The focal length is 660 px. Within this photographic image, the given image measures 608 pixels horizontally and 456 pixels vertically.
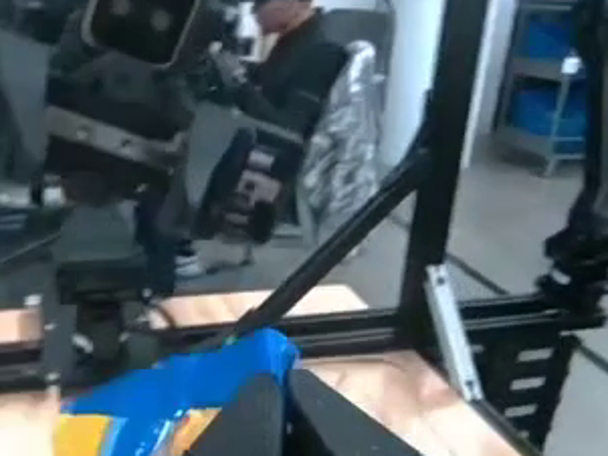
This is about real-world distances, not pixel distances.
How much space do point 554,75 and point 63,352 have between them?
4720 mm

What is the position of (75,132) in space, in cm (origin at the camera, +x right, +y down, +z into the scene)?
(-9.9, -4.2, 27.8)

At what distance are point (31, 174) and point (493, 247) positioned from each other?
11.113ft

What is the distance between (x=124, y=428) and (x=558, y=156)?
4.993 meters

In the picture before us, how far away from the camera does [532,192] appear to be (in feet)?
14.709

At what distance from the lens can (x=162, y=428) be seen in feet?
0.416

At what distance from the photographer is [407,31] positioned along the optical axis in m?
4.300

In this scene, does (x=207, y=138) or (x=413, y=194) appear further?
(x=413, y=194)

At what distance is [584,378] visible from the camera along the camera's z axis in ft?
8.292

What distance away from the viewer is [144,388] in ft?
0.443

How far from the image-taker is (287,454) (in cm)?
8.5

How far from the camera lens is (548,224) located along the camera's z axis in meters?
3.863

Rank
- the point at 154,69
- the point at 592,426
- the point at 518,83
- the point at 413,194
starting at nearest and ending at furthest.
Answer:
the point at 154,69 → the point at 413,194 → the point at 592,426 → the point at 518,83

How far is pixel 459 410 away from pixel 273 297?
22.7 cm

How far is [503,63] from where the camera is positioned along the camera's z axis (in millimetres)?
5084

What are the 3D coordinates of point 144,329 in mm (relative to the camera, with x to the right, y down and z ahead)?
(-176, 112, 700)

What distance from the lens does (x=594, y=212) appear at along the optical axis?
835 mm

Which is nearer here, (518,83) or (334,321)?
(334,321)

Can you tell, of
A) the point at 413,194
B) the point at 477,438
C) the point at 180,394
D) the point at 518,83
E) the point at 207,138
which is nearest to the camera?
the point at 180,394

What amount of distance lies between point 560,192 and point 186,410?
15.495 ft

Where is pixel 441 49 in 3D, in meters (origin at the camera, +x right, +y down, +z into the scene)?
(0.132, -0.174, 0.682)

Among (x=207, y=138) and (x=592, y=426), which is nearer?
(x=207, y=138)

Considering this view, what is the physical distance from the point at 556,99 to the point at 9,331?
4.602 meters
